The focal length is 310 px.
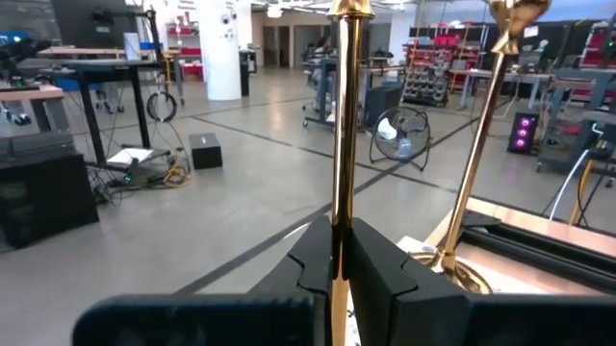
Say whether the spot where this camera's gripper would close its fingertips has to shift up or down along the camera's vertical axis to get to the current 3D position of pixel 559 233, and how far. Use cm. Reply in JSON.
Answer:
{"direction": "down", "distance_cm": 8.0}

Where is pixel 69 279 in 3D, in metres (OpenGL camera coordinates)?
(-1.243, -0.539, -1.589)

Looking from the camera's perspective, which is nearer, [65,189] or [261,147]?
[65,189]

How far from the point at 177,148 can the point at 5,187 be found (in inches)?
58.09

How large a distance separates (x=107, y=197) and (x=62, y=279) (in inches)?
34.44

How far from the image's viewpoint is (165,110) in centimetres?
278.1

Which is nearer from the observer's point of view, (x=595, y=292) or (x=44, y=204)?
(x=595, y=292)

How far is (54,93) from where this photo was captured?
74.38 inches

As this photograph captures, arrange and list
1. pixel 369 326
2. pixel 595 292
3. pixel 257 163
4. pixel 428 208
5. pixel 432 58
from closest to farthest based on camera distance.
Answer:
pixel 369 326
pixel 595 292
pixel 428 208
pixel 257 163
pixel 432 58

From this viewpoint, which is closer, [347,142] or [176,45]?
[347,142]

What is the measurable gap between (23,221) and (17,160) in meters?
0.36

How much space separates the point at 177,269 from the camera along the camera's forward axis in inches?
66.39

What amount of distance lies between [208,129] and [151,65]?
1.49 m

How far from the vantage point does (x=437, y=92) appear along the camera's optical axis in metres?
4.79

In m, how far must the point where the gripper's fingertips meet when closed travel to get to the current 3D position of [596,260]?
0.54

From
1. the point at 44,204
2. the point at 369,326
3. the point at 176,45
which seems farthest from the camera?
the point at 176,45

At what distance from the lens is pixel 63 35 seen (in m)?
2.06

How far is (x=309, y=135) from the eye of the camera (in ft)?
13.22

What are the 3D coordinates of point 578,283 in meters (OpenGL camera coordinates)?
(0.377, -0.152, -0.434)

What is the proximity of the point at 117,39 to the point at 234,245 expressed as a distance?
6.334ft

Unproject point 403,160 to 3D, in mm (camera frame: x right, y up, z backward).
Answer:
(964, 155, -3229)

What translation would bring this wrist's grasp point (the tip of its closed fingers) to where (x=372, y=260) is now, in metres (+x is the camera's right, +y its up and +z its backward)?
(0.004, -0.001, 0.038)

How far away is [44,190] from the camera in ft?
6.01

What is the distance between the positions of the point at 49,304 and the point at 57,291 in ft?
0.28

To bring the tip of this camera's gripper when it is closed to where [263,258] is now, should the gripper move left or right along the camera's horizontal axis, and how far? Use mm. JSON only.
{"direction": "left", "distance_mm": 286}

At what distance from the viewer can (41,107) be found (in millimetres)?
2293

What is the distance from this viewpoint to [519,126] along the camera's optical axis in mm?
3378
